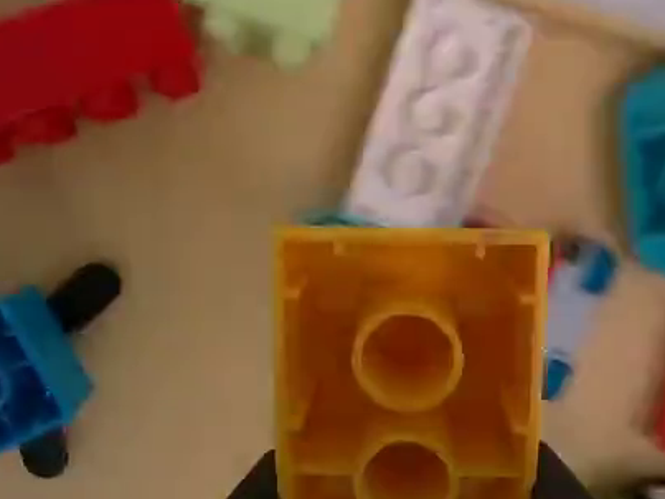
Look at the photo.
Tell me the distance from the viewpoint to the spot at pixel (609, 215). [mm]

The spot at pixel (609, 215) sits about 189 millimeters away.

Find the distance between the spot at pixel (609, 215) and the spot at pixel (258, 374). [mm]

~116 millimeters

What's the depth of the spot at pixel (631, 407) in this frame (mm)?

Depth: 200 millimeters.

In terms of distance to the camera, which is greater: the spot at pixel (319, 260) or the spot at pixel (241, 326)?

The more distant is the spot at pixel (241, 326).

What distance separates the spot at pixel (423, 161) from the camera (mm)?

Looks like 171 millimeters.

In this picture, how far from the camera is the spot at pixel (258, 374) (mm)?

Around 190 millimeters.

